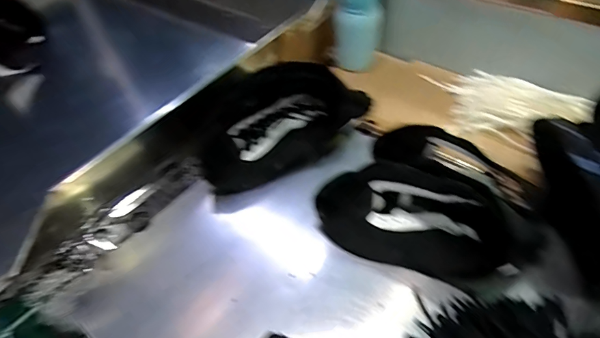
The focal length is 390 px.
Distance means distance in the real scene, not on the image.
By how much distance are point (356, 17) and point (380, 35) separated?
0.213 ft

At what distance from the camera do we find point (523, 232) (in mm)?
439

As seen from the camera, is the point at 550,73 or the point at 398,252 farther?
the point at 550,73

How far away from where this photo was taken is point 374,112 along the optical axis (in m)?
0.71

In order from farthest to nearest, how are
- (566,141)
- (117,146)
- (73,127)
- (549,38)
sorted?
(73,127) > (549,38) > (117,146) > (566,141)

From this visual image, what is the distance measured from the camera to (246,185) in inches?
24.23

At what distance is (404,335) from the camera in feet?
1.48

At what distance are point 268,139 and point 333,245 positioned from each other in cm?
21.3

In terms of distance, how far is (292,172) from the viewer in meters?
0.63

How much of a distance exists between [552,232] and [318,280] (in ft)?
1.01

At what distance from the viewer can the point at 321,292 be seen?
0.49 metres

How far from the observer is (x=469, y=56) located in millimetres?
784

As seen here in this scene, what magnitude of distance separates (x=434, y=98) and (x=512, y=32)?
19.4 cm

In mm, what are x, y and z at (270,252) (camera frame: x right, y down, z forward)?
(-41, 114, 532)

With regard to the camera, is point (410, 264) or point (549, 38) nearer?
point (410, 264)

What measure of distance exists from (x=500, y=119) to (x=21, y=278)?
73.1 cm

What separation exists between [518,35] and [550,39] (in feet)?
0.17

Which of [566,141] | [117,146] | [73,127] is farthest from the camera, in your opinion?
[73,127]

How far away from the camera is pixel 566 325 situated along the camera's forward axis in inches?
17.27

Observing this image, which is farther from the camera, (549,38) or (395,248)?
(549,38)

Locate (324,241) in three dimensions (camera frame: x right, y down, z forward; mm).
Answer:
(35, 100, 539)

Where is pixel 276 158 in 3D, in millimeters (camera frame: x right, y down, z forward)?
(-39, -17, 638)

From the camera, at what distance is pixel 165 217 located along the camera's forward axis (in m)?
0.58
